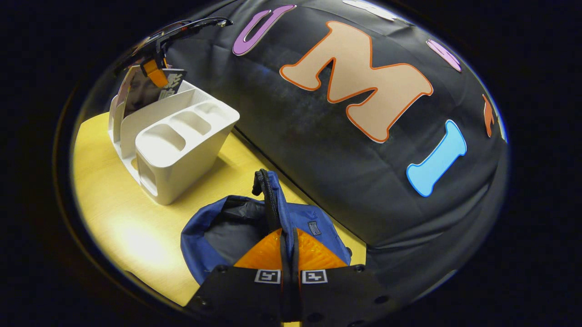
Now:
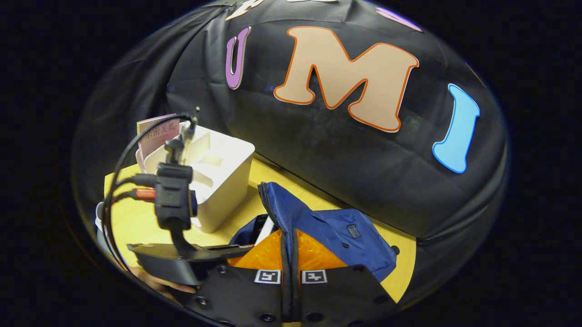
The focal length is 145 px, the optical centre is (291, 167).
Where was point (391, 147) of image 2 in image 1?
[370, 155]
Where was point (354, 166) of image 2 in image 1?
[329, 163]
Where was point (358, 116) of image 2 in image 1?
[353, 117]
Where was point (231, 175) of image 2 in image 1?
[205, 141]
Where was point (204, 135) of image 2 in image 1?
[188, 91]
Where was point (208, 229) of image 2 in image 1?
[164, 200]
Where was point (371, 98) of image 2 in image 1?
[372, 106]
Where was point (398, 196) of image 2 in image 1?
[362, 201]
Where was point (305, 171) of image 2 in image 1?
[277, 156]
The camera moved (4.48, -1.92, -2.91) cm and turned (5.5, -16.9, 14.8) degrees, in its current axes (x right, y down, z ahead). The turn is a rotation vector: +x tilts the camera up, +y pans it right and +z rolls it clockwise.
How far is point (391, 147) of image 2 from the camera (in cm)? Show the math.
In image 1: (370, 155)
Lens distortion: too large to triangulate
Estimated depth ~ 32.8 cm
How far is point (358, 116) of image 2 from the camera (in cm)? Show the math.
In image 1: (353, 117)
Lens distortion: too large to triangulate
Estimated depth ~ 33.0 cm
